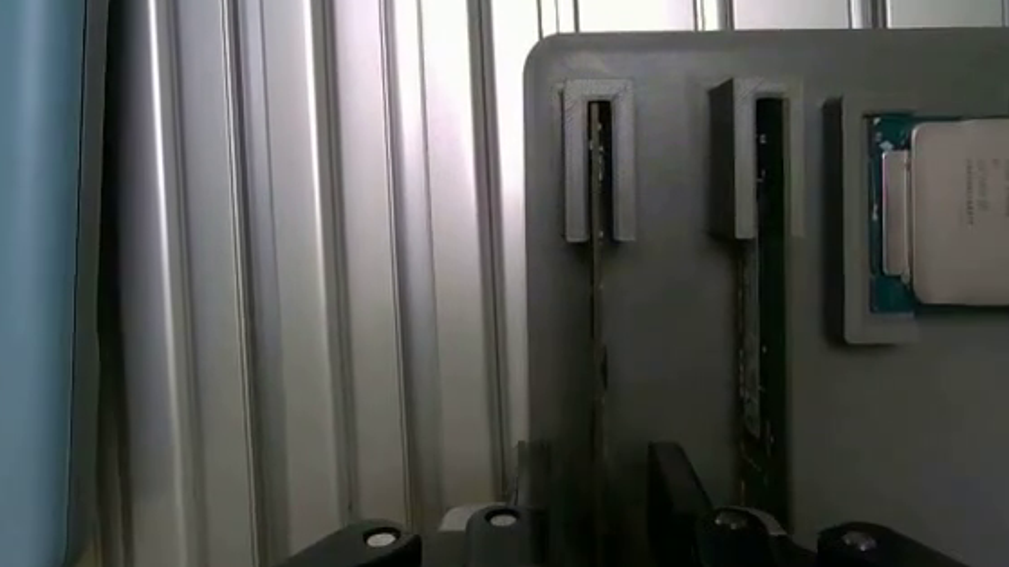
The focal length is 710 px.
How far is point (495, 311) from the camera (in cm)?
18.2
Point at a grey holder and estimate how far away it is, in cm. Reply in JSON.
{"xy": [690, 369], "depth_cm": 17.4}
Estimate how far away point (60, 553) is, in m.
0.15
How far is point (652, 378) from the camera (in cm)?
17.4
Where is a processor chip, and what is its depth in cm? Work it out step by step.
Pixel: (982, 210)
Opposite edges: (999, 118), (999, 306)
Apparent size = 306 - 118 = 188 px
Physical size ≈ 4.3 cm
Depth = focal length · physical size / apparent size = 710 · 4.3 / 188 = 16.2 cm
